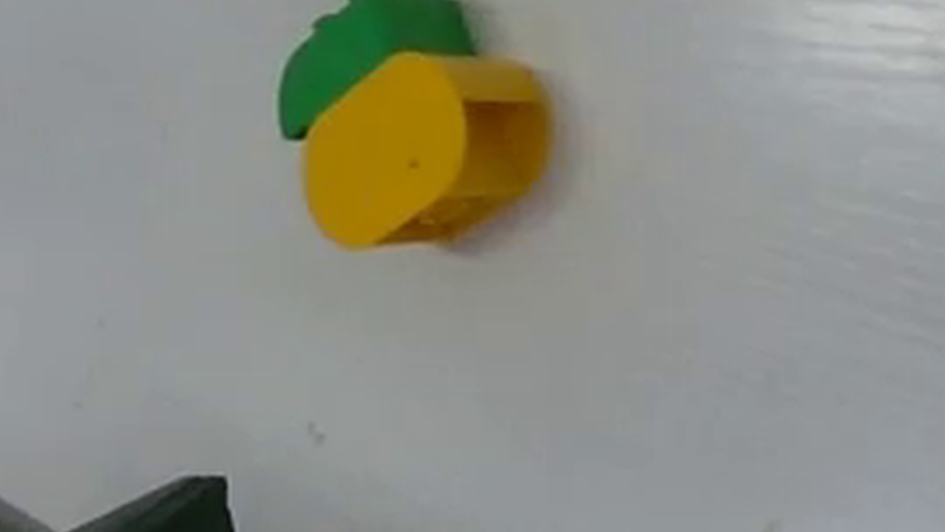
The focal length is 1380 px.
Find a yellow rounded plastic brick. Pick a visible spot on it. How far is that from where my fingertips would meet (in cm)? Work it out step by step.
Where the fingertips would meet: pixel (620, 517), depth ~ 14.9 cm
Yellow rounded plastic brick: pixel (439, 138), depth ~ 33.1 cm
Ahead = object depth - fingertip depth = 33.1 - 14.9 = 18.2 cm
Right of the fingertips ~ -5.1 cm
Down from the fingertips ~ -6.8 cm
Total distance = sqrt(ahead**2 + right**2 + down**2) = sqrt(18.2**2 + (-5.1)**2 + (-6.8)**2) = 20.1 cm
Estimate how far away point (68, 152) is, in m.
0.48
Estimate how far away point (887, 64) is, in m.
0.29
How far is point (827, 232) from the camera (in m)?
0.31
